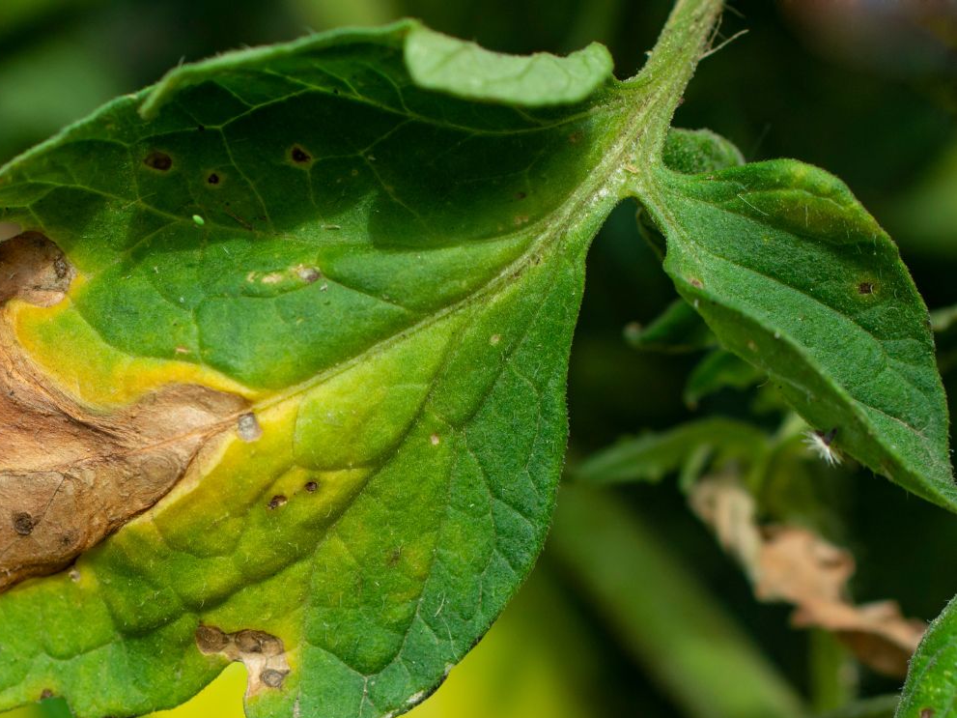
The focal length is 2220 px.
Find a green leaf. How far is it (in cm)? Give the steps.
Location: (675, 451)
Opposite edges: (577, 470), (765, 434)
Span in pixels = √((765 − 577)² + (470 − 434)²) = 191 px
Actual span ≈ 1.6 cm
Distance from the camera = focal length × actual span / span in pixels = 2220 × 1.6 / 191 = 18.6 cm
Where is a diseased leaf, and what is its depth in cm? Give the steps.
Location: (803, 577)
Opposite edges: (693, 487), (908, 658)
Span in pixels = √((908 − 693)² + (658 − 487)²) = 275 px
Actual span ≈ 2.3 cm
Distance from the camera = focal length × actual span / span in pixels = 2220 × 2.3 / 275 = 18.6 cm
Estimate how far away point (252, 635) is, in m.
0.158
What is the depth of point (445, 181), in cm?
15.5
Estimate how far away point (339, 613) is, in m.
0.157
